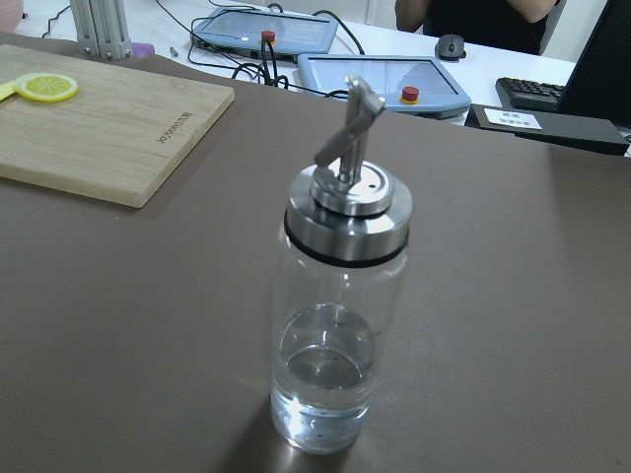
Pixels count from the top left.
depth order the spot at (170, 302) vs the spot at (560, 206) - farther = spot at (560, 206)
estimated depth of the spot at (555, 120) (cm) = 71.8
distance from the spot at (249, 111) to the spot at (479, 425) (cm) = 43.4
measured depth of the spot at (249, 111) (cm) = 56.9
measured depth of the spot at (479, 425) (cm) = 28.9
